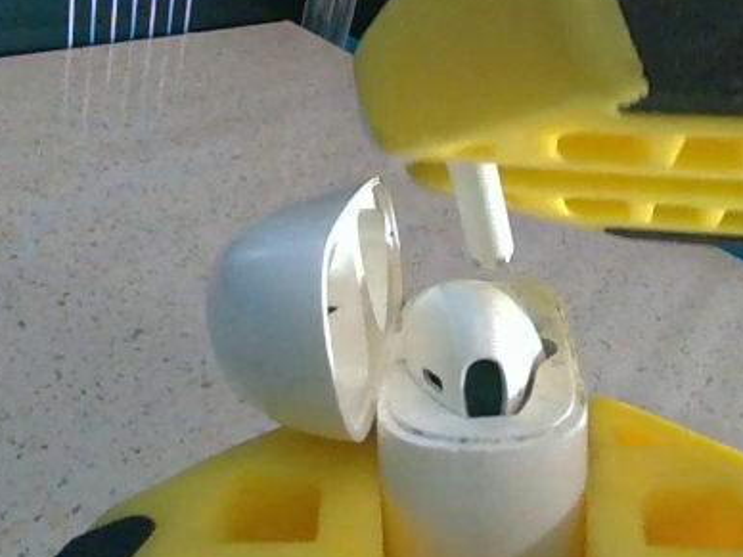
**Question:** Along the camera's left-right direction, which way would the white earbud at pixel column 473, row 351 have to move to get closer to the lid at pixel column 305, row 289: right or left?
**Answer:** left

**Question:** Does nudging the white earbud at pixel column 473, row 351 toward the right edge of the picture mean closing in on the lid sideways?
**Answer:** no

